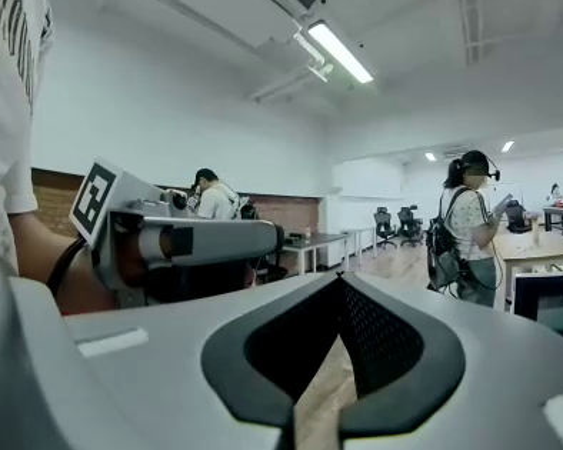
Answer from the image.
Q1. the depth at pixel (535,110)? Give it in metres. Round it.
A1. 1.3 m

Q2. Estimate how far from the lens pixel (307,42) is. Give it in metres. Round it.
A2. 1.7 m

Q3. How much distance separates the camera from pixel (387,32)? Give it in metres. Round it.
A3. 1.8 m

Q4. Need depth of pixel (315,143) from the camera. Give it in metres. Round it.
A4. 3.9 m

